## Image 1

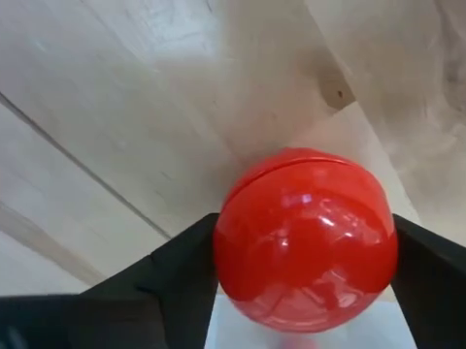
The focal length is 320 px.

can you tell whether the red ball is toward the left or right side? Right.
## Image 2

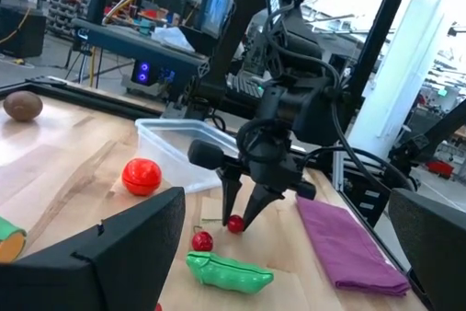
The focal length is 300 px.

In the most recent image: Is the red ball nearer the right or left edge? Left.
